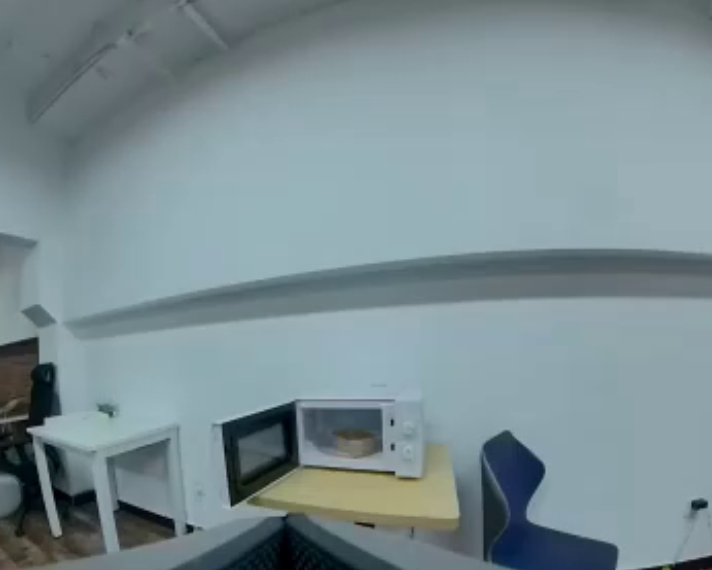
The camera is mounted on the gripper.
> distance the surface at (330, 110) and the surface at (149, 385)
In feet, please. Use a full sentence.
A straight line from the surface at (330, 110) to the surface at (149, 385) would be 6.3 feet long.
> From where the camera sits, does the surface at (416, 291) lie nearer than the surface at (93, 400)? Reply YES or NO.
YES.
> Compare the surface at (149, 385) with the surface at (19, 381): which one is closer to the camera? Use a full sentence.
Looking at the surface at (149, 385) and the surface at (19, 381), what sits nearer the lens is the surface at (149, 385).
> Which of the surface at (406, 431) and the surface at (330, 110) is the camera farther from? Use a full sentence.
Given the surface at (406, 431) and the surface at (330, 110), the farther one from the lens is the surface at (330, 110).
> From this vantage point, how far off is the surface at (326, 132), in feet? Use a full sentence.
The camera sees the surface at (326, 132) at a depth of 4.9 feet.
